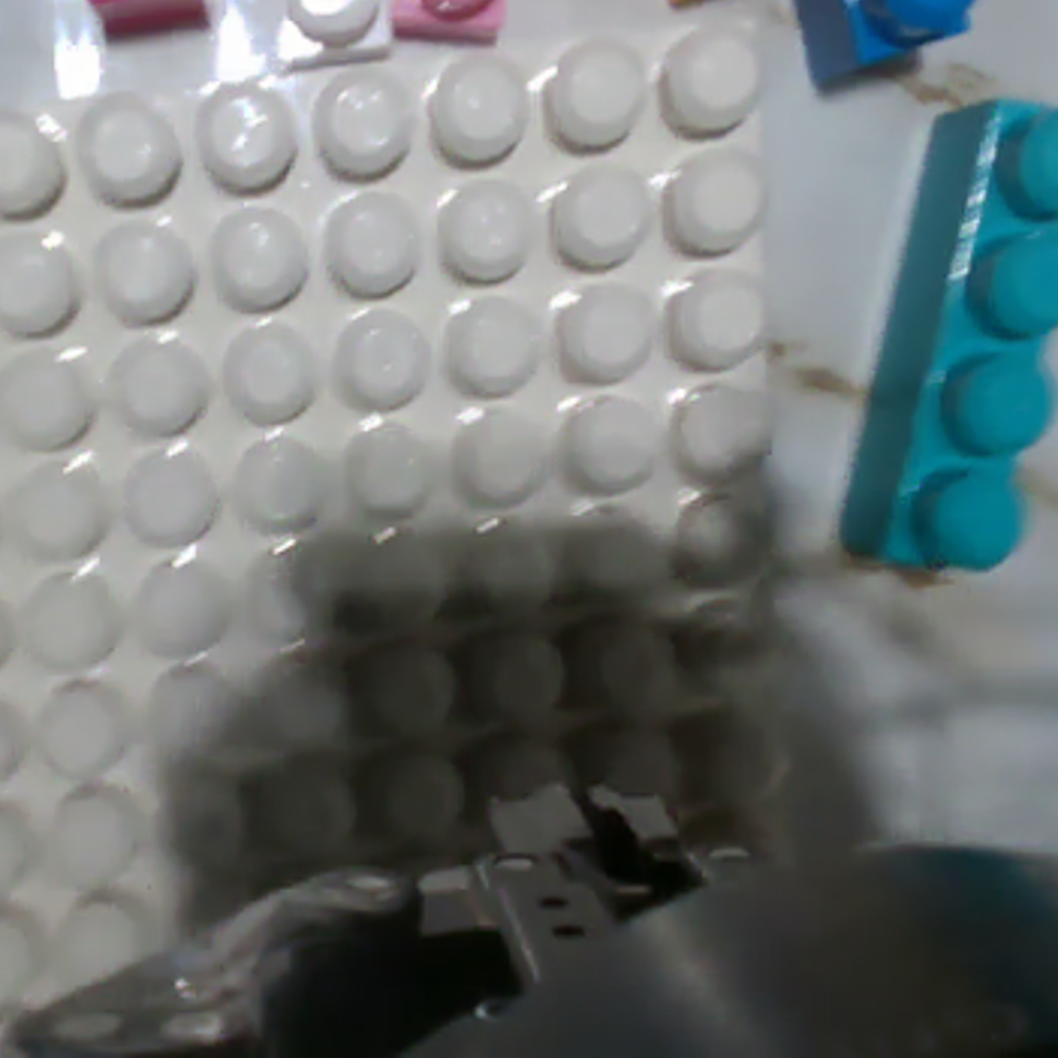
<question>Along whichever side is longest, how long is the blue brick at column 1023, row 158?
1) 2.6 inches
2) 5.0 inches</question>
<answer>2)</answer>
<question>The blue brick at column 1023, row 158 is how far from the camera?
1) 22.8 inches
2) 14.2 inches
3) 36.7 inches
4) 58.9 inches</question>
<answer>2)</answer>
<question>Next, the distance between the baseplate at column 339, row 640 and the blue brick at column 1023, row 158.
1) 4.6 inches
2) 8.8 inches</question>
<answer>2)</answer>
